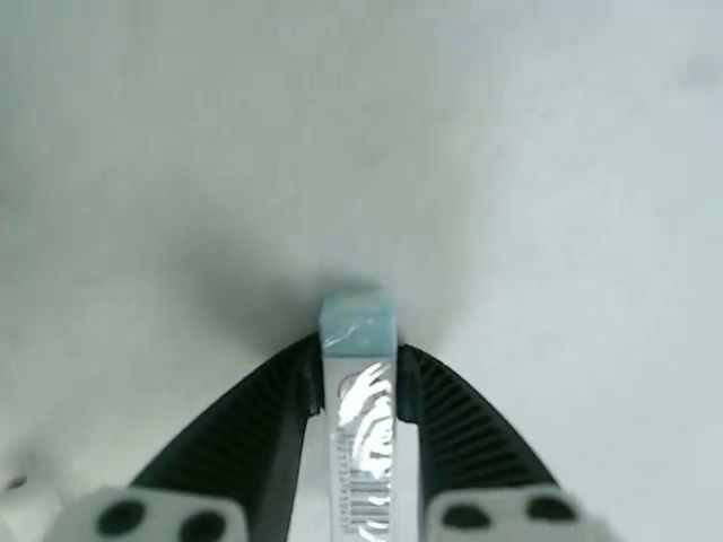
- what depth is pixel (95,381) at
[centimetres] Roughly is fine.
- 11 centimetres
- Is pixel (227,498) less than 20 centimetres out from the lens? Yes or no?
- yes
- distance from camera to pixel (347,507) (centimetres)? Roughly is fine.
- 12 centimetres
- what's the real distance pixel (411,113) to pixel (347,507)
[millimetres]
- 92 millimetres
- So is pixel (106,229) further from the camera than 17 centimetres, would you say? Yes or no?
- no
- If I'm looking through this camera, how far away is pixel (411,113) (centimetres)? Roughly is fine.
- 10 centimetres
